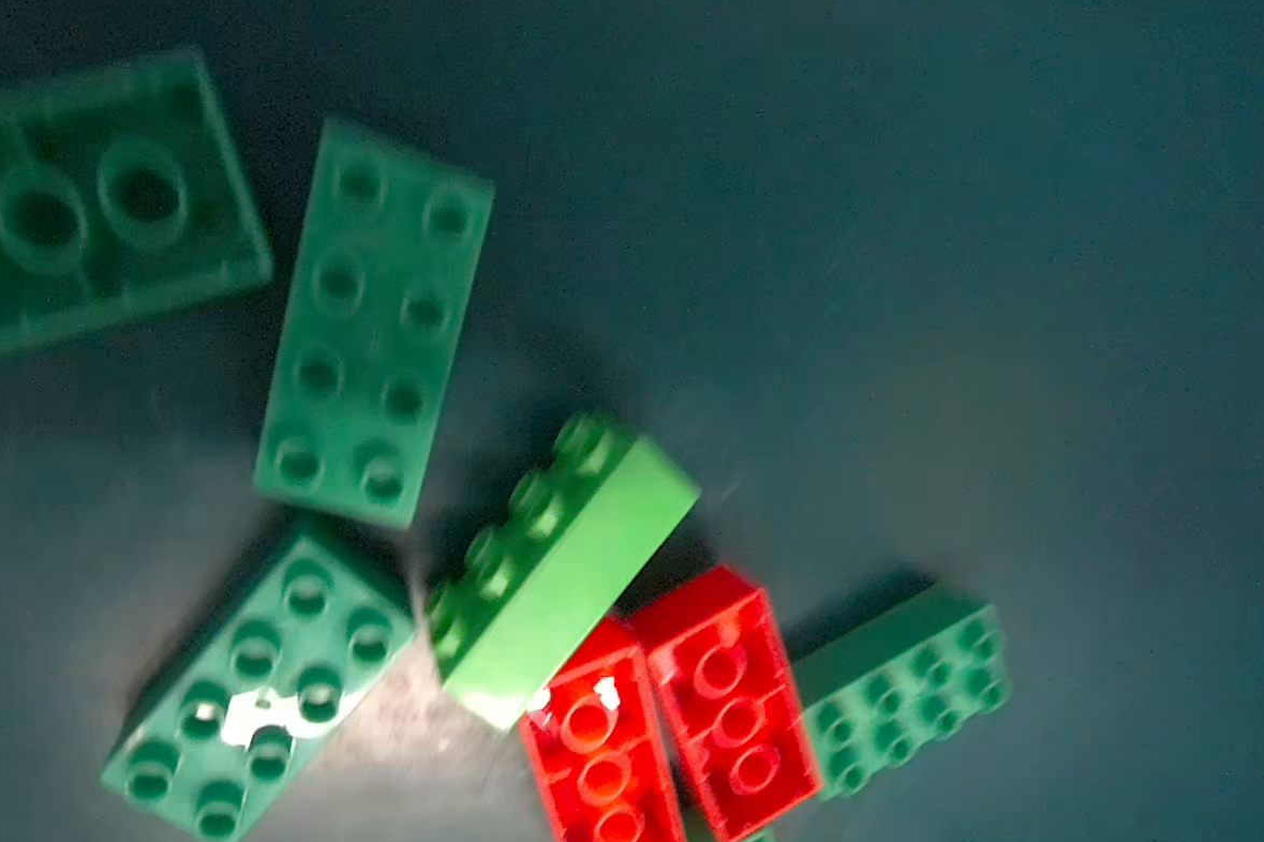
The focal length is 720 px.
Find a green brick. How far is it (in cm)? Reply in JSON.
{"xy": [9, 222], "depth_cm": 11.5}
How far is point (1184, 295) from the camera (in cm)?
21.4
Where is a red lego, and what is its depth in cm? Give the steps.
Location: (588, 725)
Edge pixels: (536, 777), (663, 746)
Apparent size = sqrt((663 - 536)^2 + (777 - 746)^2) = 131 px
Actual size: about 3.3 cm
Distance from the camera = focal length * actual size / apparent size = 720 * 3.3 / 131 = 18.1 cm
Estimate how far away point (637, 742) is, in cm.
18.0
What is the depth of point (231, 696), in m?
0.150
